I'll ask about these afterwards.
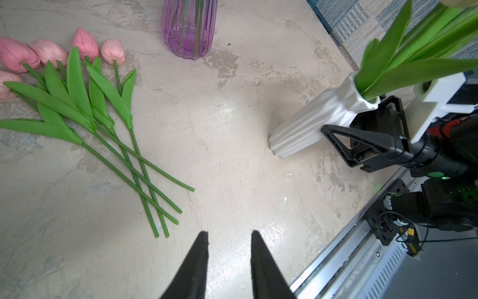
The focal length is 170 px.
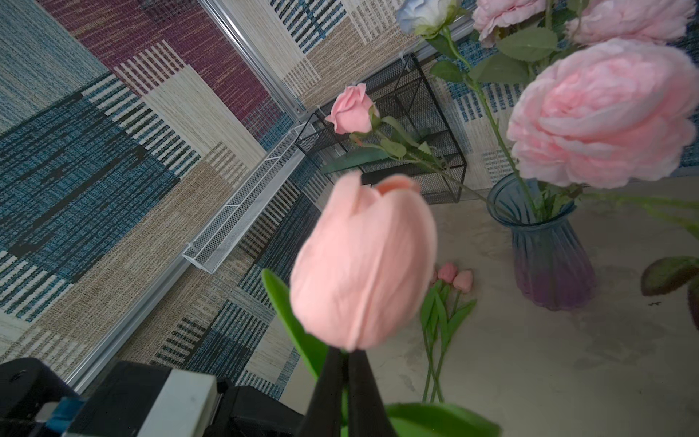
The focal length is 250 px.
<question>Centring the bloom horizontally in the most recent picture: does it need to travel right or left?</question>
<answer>left</answer>
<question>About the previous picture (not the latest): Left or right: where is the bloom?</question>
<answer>left</answer>
